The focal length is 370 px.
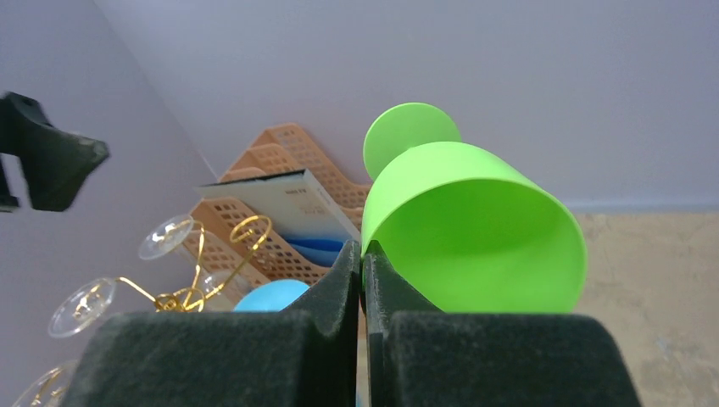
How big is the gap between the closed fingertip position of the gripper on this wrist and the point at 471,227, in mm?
58

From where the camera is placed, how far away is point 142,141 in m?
0.862

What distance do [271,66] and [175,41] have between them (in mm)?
228

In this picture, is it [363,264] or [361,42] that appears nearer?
[363,264]

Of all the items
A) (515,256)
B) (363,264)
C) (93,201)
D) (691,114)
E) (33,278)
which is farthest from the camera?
(93,201)

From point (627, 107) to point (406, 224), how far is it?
0.572m

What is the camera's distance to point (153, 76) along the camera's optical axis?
86.3 cm

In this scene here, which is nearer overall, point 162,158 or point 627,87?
point 627,87

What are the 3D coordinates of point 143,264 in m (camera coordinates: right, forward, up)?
(-0.524, 0.859, -0.130)

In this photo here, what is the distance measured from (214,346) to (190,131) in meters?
1.039

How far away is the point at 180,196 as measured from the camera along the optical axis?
94.7 centimetres

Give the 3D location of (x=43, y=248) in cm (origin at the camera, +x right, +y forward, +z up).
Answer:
(-61.5, 69.2, -7.5)

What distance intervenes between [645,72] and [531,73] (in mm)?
154

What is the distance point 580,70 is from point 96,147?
0.618m

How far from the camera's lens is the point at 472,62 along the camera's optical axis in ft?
1.963

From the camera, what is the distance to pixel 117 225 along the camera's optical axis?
0.809 m

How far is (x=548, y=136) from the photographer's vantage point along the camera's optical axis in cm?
64.0

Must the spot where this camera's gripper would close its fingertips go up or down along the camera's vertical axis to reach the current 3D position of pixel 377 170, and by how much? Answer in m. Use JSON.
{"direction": "up", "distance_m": 0.044}

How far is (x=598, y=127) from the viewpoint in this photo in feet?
1.976

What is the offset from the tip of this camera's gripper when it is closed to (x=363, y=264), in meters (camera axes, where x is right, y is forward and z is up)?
(0.001, -0.032, -0.002)

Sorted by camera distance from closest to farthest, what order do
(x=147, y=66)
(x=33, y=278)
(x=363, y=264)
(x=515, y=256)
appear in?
(x=363, y=264), (x=515, y=256), (x=33, y=278), (x=147, y=66)

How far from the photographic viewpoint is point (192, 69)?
0.802m

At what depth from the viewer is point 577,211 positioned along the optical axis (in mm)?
691

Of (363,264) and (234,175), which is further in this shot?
(234,175)

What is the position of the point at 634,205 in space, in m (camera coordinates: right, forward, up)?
(0.485, 0.658, 0.007)

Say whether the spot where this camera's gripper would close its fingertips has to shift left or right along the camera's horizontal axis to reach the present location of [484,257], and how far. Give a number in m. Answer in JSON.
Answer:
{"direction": "right", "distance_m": 0.057}

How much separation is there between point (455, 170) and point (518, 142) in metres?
0.604
